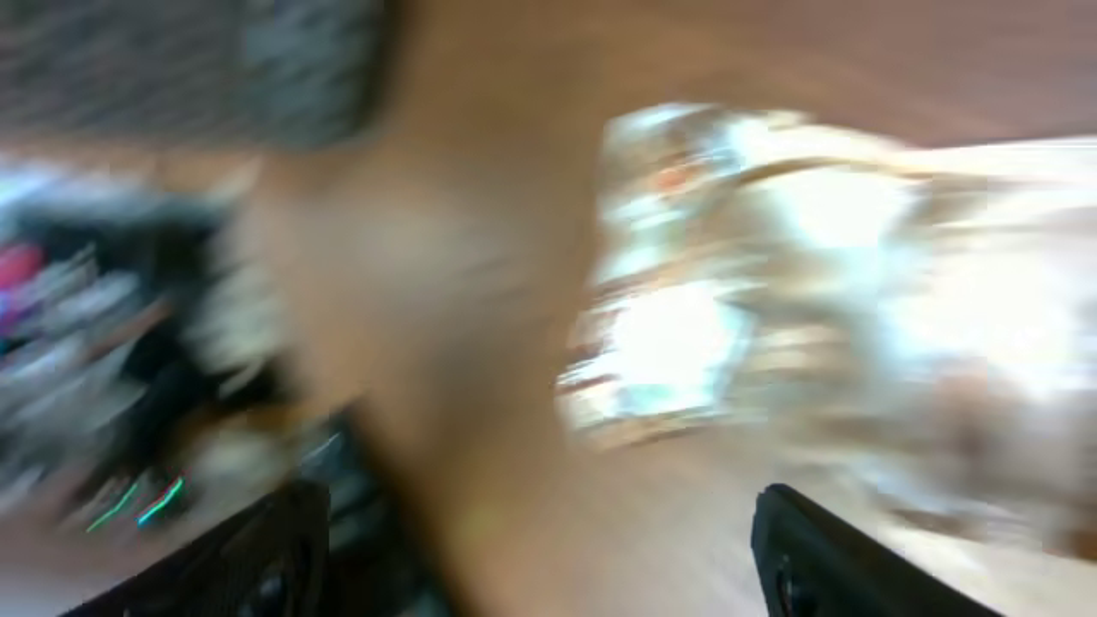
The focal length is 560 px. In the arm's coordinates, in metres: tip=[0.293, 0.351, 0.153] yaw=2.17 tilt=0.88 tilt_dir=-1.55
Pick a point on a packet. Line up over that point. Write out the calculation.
Packet: pixel (772, 309)
Spot straight below the gripper: (848, 403)
Error right in the image ≈ -0.029 m
Error up in the image ≈ 0.036 m
Image right, in the arm's axes = (cos(yaw), sin(yaw)) = (cos(2.17), sin(2.17)) = (-0.564, 0.826)
Image up, in the arm's axes = (-sin(yaw), cos(yaw)) = (-0.826, -0.564)
Move = error right × image right + error up × image up = -0.029 × (-0.564, 0.826) + 0.036 × (-0.826, -0.564) = (-0.013, -0.044) m
New position = tip + move = (0.293, 0.351) + (-0.013, -0.044) = (0.280, 0.307) m
Distance to move = √((-0.013)² + (-0.044)²) = 0.046 m
Lined up to begin with (within 0.02 m)? 0.046 ≥ 0.02, so no
